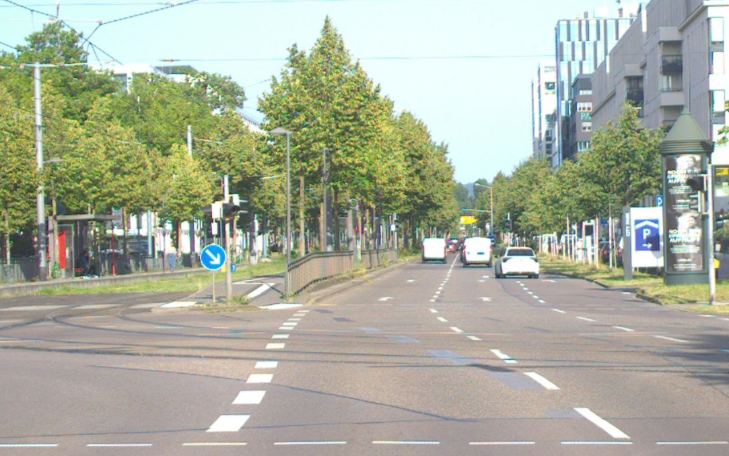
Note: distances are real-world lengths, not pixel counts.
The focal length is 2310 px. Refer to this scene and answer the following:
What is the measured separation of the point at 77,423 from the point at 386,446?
3.35 m

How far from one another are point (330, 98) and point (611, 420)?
2170 inches

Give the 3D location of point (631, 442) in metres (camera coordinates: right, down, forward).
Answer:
(2.02, 1.61, 17.36)

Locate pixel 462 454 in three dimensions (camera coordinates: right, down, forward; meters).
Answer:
(0.70, 1.61, 16.48)

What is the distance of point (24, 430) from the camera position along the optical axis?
61.2ft

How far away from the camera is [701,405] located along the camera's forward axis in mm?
20519

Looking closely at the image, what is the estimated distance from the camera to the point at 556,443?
56.3 ft

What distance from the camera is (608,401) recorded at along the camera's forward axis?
21253mm

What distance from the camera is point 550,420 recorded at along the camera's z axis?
1913 cm

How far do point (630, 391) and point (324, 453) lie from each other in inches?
257

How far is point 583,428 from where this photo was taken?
18.4 metres

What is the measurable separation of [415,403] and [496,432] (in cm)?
318

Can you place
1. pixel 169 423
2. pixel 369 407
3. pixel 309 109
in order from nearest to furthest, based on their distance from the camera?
pixel 169 423
pixel 369 407
pixel 309 109

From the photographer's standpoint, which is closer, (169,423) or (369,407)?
(169,423)

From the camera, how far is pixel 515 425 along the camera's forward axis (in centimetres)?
1866

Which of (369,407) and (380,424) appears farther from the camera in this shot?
(369,407)

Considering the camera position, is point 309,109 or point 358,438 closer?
point 358,438

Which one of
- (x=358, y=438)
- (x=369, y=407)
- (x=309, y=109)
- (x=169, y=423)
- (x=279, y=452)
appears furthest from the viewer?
(x=309, y=109)

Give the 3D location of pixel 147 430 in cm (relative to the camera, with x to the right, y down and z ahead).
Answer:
(-174, 162, 1861)

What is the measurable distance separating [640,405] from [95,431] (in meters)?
5.15

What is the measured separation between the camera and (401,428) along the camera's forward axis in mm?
18465

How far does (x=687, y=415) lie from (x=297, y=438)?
3.81m

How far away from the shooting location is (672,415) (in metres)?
19.7
